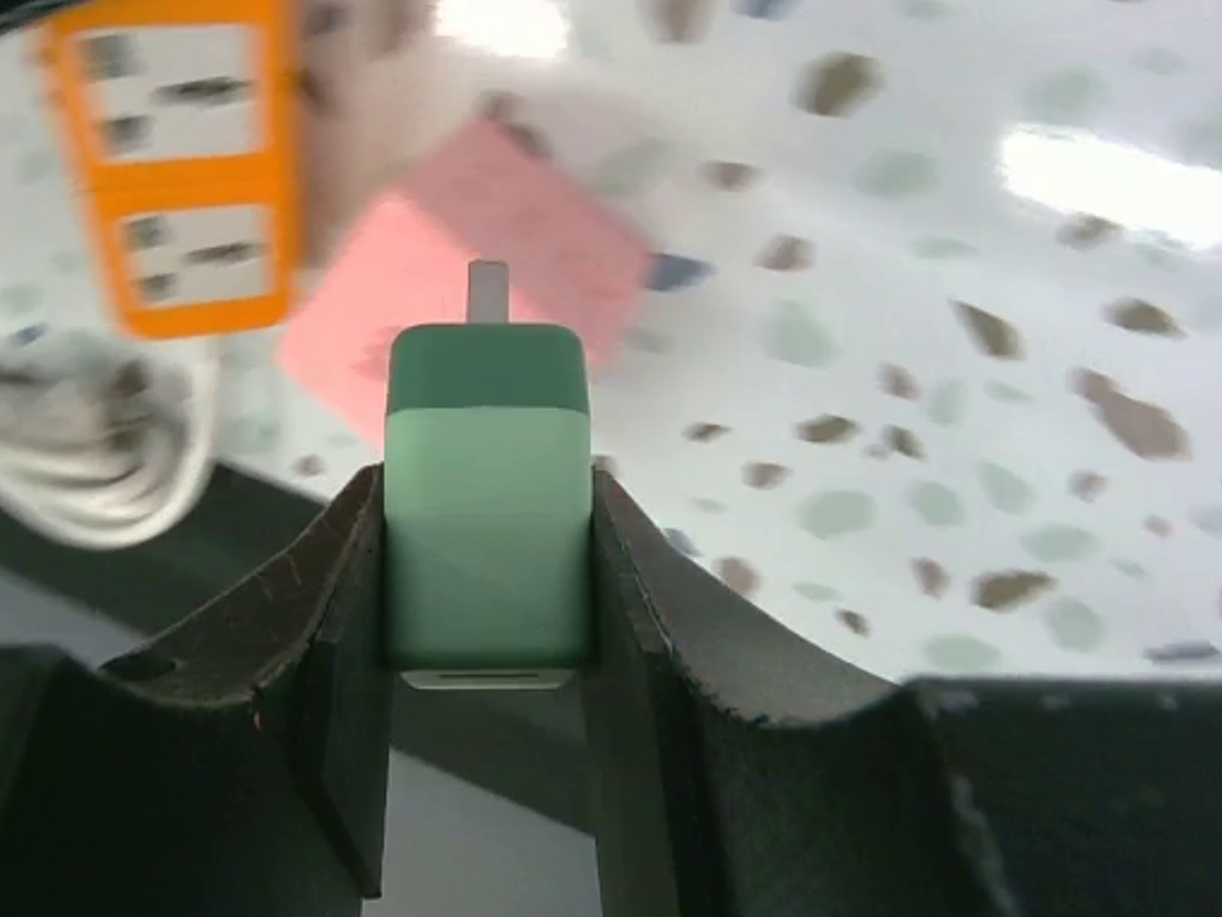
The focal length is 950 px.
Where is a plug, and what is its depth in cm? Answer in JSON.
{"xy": [481, 495], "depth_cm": 11.9}
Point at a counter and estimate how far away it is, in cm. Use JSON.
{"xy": [865, 270], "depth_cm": 22.8}
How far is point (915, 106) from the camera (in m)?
0.206
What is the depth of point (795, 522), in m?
0.271
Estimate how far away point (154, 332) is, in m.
0.248
